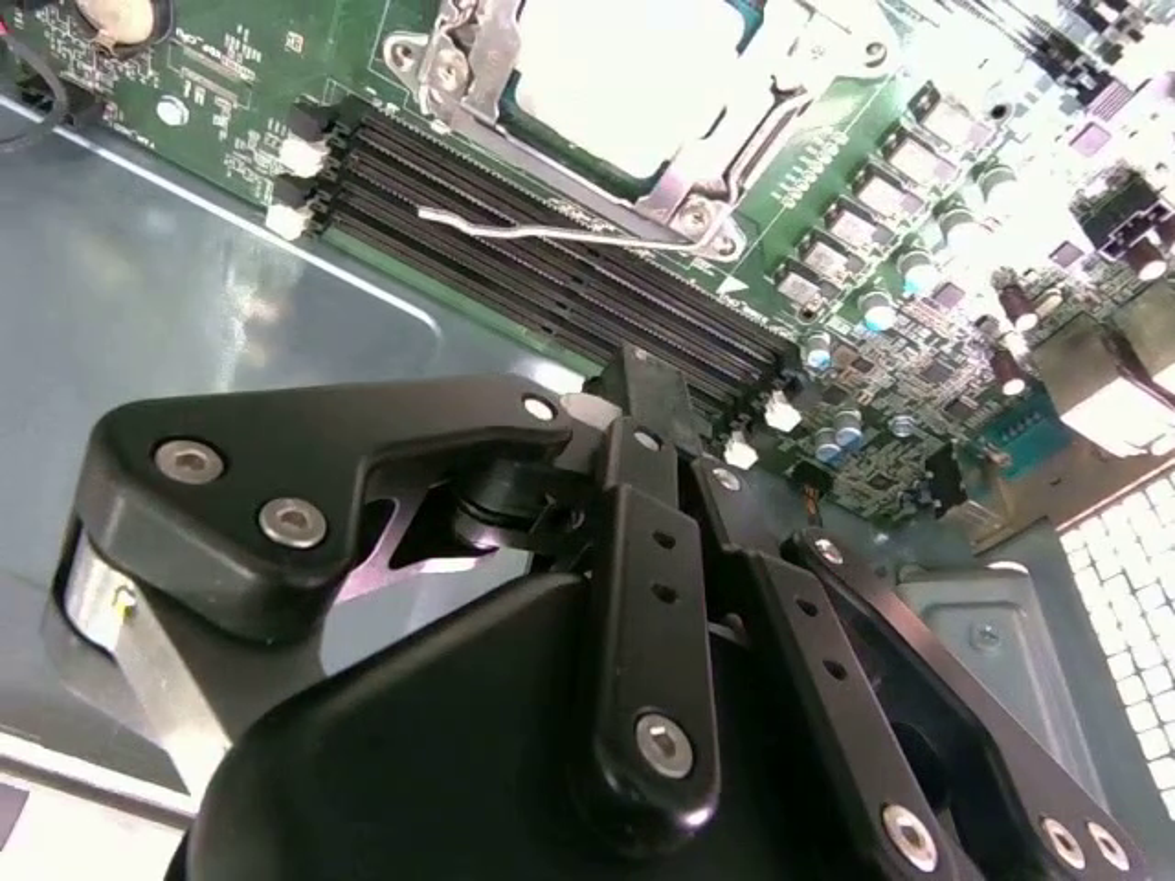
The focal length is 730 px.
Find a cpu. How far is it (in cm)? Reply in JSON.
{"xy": [592, 68], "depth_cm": 16.5}
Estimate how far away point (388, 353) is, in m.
0.208
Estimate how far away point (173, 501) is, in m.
0.067
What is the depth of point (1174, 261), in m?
0.171
